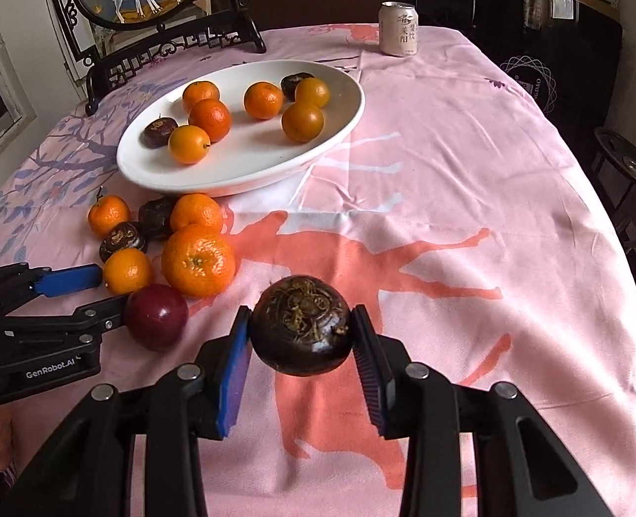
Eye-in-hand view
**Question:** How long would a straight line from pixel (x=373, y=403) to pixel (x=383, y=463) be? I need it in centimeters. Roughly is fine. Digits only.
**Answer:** 7

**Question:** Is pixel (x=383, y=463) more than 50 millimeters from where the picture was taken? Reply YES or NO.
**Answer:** YES

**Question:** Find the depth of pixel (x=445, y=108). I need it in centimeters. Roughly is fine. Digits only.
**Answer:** 29

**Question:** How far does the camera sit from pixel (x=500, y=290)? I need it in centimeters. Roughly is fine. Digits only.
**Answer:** 16

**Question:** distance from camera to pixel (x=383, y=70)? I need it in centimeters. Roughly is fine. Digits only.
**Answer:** 34

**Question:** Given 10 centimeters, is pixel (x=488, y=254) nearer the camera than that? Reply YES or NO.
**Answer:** NO

